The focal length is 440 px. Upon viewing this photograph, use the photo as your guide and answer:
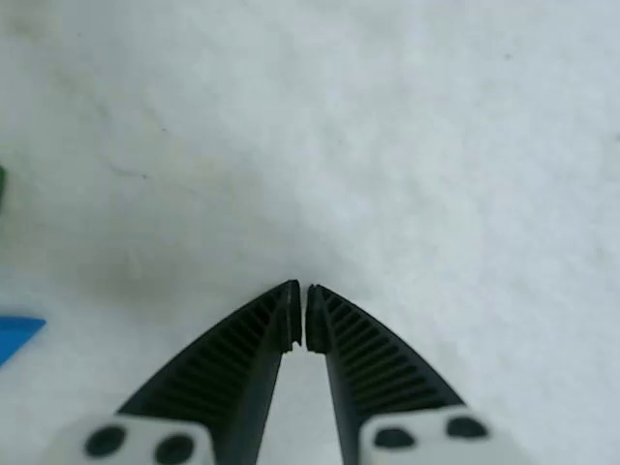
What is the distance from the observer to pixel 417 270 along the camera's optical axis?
122 millimetres

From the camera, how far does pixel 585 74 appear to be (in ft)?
0.33

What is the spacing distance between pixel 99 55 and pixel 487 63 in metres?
0.09

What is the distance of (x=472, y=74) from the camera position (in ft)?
0.33

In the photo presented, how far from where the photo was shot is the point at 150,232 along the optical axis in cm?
11.8

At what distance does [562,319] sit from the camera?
12.6 cm

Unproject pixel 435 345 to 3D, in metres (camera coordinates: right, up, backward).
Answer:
(0.039, -0.035, -0.131)

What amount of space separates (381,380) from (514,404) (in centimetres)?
7.3

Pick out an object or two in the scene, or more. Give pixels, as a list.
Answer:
- small blue triangle [15,334]

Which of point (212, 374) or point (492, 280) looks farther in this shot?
point (492, 280)

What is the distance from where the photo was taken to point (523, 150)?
0.354ft

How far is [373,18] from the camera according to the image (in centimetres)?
9.8

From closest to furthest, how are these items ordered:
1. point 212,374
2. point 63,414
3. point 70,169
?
point 212,374 < point 70,169 < point 63,414

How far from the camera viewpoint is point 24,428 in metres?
0.15

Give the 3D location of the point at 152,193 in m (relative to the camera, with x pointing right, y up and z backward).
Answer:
(-0.039, 0.009, -0.114)

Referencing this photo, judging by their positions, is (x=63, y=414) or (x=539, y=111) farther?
(x=63, y=414)

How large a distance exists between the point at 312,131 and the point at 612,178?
0.248 ft
